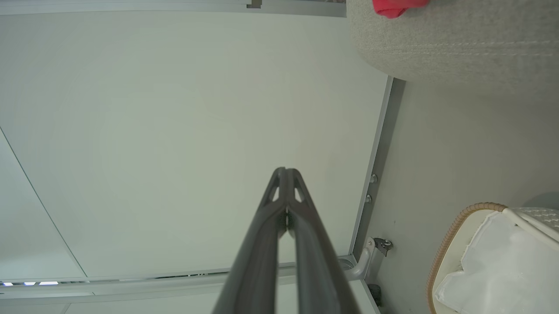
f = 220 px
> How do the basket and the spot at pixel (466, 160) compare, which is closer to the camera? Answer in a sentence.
When the basket and the spot at pixel (466, 160) are compared by distance to the camera, the closer is the basket.
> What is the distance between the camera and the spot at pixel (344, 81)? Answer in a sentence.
The camera is separated from the spot at pixel (344, 81) by 25.6 inches.
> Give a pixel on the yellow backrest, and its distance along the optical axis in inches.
No yellow backrest in view, so I can't say.
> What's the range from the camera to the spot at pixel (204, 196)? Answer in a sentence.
The depth at the spot at pixel (204, 196) is 30.2 inches.
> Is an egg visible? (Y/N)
N
